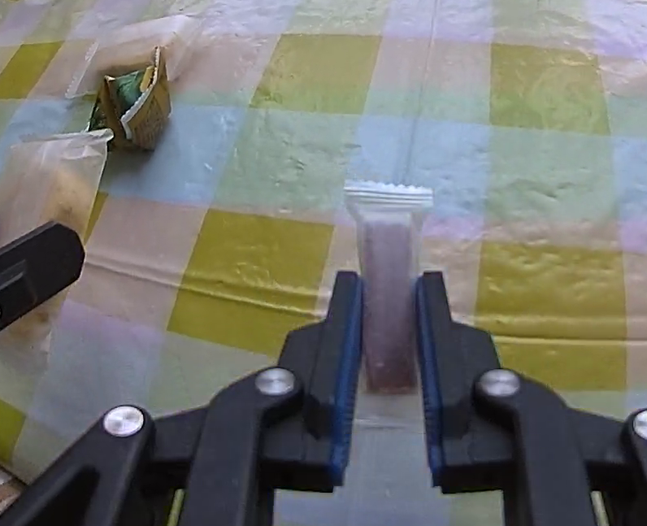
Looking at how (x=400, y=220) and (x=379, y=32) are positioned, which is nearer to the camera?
(x=400, y=220)

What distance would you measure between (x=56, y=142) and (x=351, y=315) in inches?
4.29

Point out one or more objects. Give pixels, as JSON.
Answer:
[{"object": "thin clear-wrapped pinkish-brown bar", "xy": [388, 296]}]

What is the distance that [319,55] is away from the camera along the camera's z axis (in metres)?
0.24

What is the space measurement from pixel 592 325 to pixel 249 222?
13.7 centimetres

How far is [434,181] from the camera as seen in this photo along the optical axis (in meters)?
0.19

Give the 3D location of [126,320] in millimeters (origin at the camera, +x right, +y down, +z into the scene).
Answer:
(-80, 26, 193)

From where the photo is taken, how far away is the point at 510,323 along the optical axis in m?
0.16

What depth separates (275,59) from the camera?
0.24 m

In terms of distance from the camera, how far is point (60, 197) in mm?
138

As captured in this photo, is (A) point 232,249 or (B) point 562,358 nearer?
(B) point 562,358

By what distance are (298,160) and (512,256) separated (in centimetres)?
9.7

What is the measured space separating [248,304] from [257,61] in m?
0.13

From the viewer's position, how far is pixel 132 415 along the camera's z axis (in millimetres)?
78

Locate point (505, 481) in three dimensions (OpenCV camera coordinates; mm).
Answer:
(28, 37, 72)

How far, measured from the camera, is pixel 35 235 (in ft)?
0.40

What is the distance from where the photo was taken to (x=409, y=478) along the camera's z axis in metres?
0.15

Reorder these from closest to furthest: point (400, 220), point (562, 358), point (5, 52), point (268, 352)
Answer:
point (400, 220)
point (562, 358)
point (268, 352)
point (5, 52)
